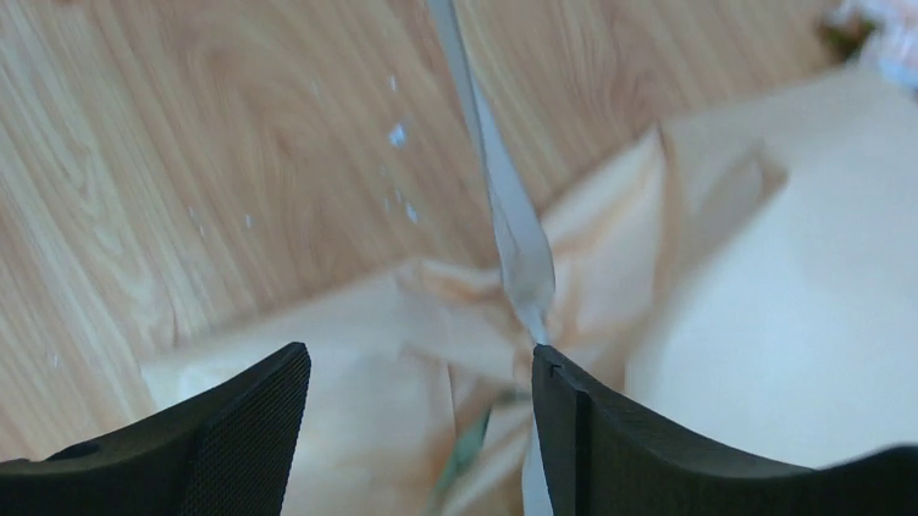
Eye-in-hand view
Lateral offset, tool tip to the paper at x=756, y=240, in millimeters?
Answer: Right 112 mm.
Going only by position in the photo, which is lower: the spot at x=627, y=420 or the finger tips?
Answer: The spot at x=627, y=420.
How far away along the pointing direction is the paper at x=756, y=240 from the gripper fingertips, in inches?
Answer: 1.8 in.
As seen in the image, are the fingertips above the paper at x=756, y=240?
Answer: No.
